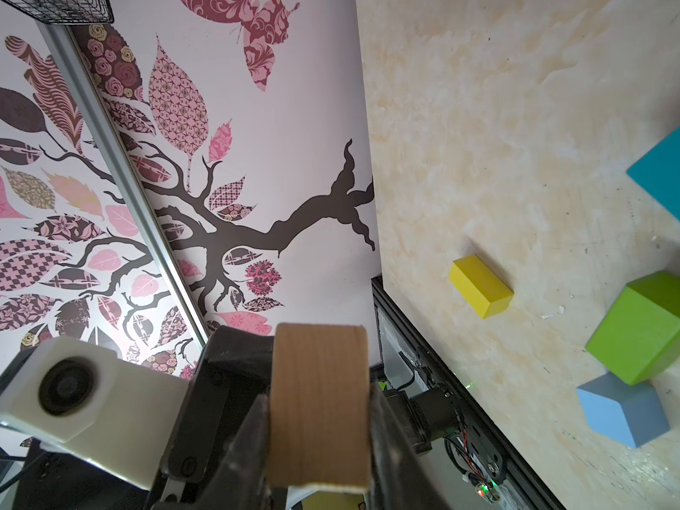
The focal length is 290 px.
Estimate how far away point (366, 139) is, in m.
0.606
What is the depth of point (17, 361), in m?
0.121
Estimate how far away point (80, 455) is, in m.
0.122
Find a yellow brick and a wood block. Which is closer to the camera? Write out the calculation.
Yellow brick: at (487, 294), depth: about 29.7 cm
Wood block: at (320, 381), depth: about 8.6 cm
Comparison: 8.6 < 29.7
Closer: wood block
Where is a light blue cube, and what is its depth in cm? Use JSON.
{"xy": [623, 409], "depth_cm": 19.4}
